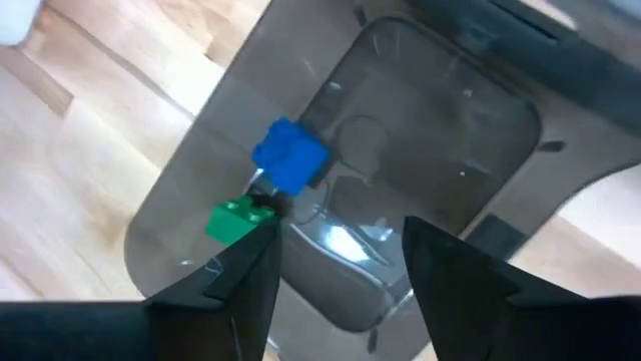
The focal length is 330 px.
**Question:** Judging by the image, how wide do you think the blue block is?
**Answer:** 3.6 centimeters, roughly.

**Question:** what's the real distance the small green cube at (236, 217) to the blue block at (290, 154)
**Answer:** Roughly 4.7 centimeters.

